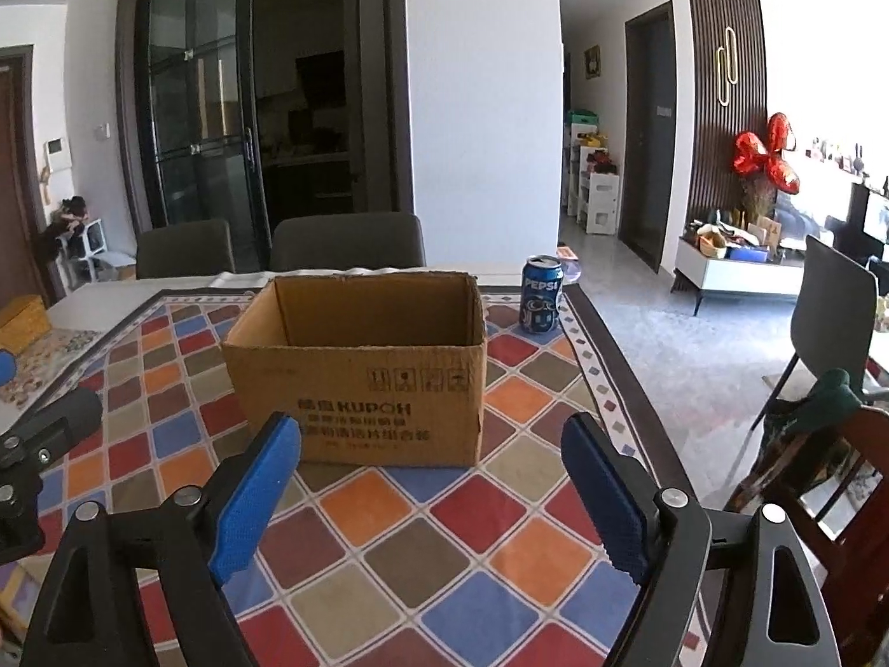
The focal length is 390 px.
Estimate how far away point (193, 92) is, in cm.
145.4
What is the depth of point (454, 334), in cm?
45.6
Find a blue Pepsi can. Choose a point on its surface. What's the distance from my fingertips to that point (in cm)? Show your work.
Where the fingertips would meet: at (433, 414), depth ≈ 12.9 cm
Blue Pepsi can: at (543, 271), depth ≈ 54.7 cm
Forward = object depth − fingertip depth = 54.7 − 12.9 = 41.8 cm
Right of the fingertips ≈ 16.1 cm
Down from the fingertips ≈ -8.6 cm
Distance = √(forward² + right² + down²) = √(41.8² + 16.1² + (-8.6)²) = 45.6 cm
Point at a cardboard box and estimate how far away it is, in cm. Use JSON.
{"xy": [377, 363], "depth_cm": 30.3}
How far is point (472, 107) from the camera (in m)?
1.352
